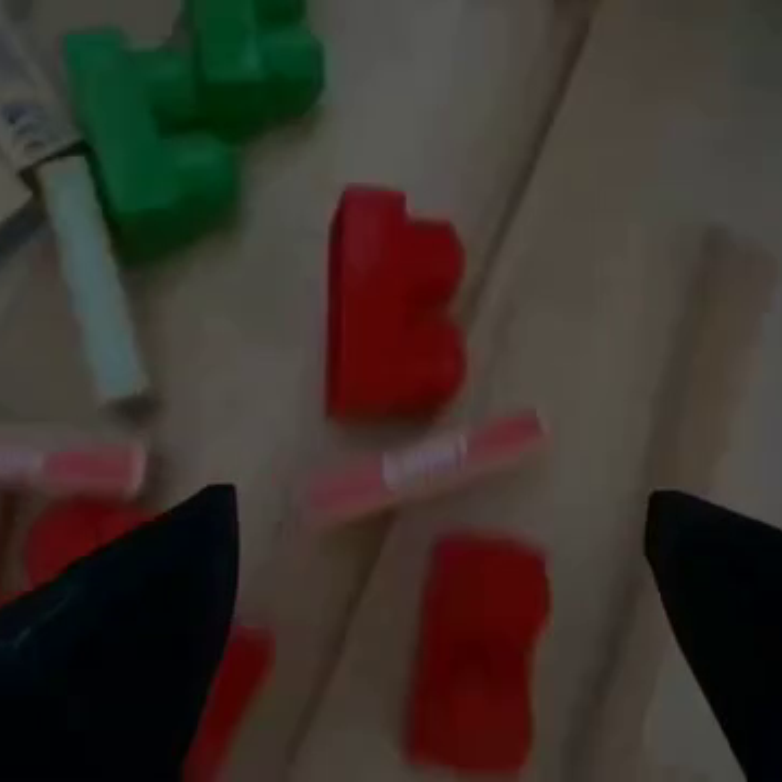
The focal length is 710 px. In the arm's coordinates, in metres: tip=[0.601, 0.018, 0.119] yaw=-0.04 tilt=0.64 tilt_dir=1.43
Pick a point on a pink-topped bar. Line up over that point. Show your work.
Pink-topped bar: at (424, 470)
Going straight down, the gripper lands at: (390, 551)
Offset right in the picture: about 0.010 m
Offset up in the picture: about 0.025 m
Picture right, in the arm's axes = (cos(yaw), sin(yaw)) = (cos(-0.04), sin(-0.04)) = (0.999, -0.040)
Picture up, in the arm's axes = (-sin(yaw), cos(yaw)) = (0.040, 0.999)
Move = offset right * picture right + offset up * picture up = 0.010 * (0.999, -0.040) + 0.025 * (0.040, 0.999) = (0.011, 0.025) m
Target = tip + move = (0.601, 0.018) + (0.011, 0.025) = (0.612, 0.043) m
Distance to move = sqrt(0.011^2 + 0.025^2) = 0.027 m
Already lined up (within 0.02 m)? 0.027 >= 0.02, so no
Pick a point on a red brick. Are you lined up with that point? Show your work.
Red brick: at (392, 303)
Going straight down, the gripper lands at: (390, 551)
Offset right in the picture: about -0.003 m
Offset up in the picture: about 0.071 m
Picture right, in the arm's axes = (cos(yaw), sin(yaw)) = (cos(-0.04), sin(-0.04)) = (0.999, -0.040)
Picture up, in the arm's axes = (-sin(yaw), cos(yaw)) = (0.040, 0.999)
Move = offset right * picture right + offset up * picture up = -0.003 * (0.999, -0.040) + 0.071 * (0.040, 0.999) = (0.000, 0.071) m
Target = tip + move = (0.601, 0.018) + (0.000, 0.071) = (0.601, 0.089) m
Distance to move = sqrt(0.000^2 + 0.071^2) = 0.071 m
Lined up (within 0.02 m)? 0.071 >= 0.02, so no
